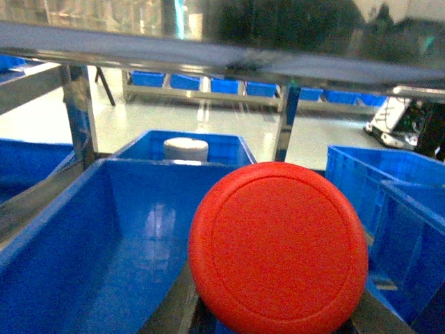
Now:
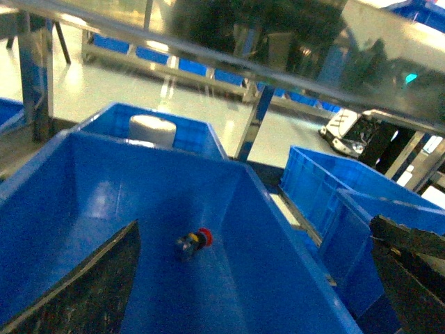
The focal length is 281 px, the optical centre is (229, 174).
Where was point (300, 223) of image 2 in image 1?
hidden
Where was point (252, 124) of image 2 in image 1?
[283, 131]
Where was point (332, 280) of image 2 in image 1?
[391, 282]
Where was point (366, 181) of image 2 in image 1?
[420, 171]
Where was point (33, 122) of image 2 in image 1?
[82, 159]
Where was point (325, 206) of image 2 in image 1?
[373, 203]
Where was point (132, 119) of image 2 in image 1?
[165, 142]
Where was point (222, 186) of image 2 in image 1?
hidden
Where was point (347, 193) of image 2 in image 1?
[392, 184]
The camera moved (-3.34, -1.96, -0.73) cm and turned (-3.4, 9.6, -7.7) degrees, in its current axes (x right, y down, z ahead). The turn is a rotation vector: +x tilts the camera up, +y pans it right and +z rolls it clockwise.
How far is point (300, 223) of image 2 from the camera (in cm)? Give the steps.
Match in image 1: hidden, so can't triangulate
Depth ≈ 87.5 cm
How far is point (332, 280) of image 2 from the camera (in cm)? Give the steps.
Match in image 1: (391, 282)
Lens distortion: small
Without the rotation = (391, 282) rotated by (3.4, -9.6, 7.7) degrees = (318, 272)
Disparity in x = 318 − 332 = -14 px
Pixels from centre = 318 − 229 = 89 px
Depth = (focal length × move right − pixels from centre × move ahead) ÷ disparity = (281 × (-3.34) − 89 × (-0.73)) ÷ (-14) = (-938.54 − (-64.97)) ÷ (-14) = -873.57 ÷ (-14) = 62.4 cm
